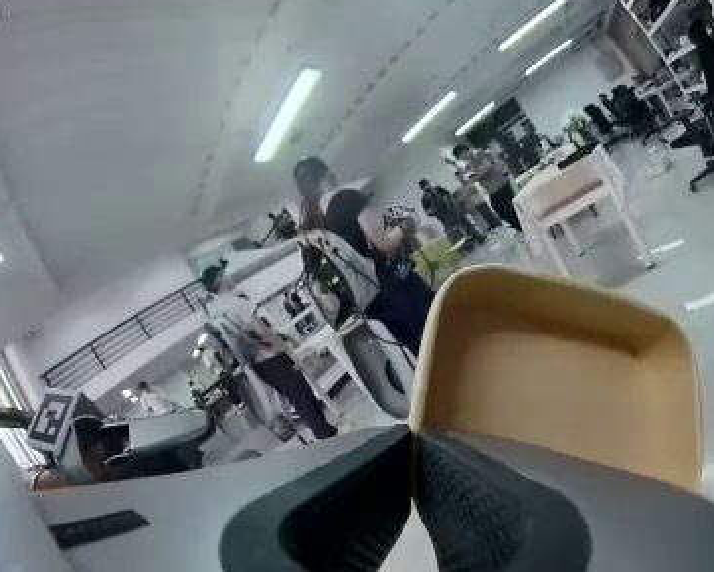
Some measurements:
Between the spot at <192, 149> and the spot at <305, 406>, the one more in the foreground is the spot at <305, 406>.
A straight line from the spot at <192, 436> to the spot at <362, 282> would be 1.0 m long.
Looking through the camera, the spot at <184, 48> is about 1.5 m away.
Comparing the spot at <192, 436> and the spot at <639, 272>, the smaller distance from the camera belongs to the spot at <192, 436>.
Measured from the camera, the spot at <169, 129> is 2.1 m away.
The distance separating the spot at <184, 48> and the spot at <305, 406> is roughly 2.5 m.
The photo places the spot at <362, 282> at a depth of 1.2 m.
